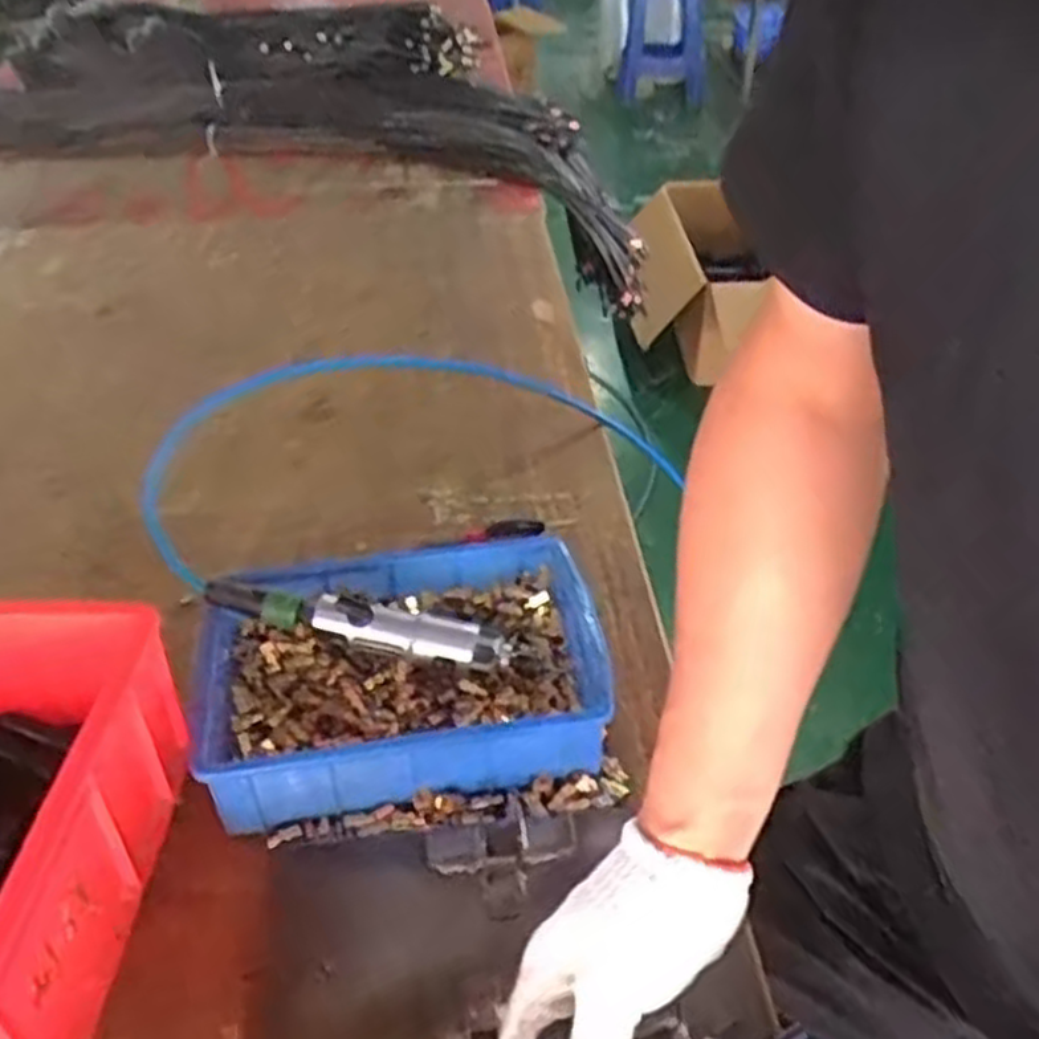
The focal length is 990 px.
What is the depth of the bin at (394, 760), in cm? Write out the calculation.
Edge pixels: (187, 716), (604, 640)
Real size ≈ 32.4 cm
Apparent size = sqrt((604 - 187)^2 + (716 - 640)^2) = 424 px
Distance from the camera = focal length * real size / apparent size = 990 * 32.4 / 424 = 75.7 cm
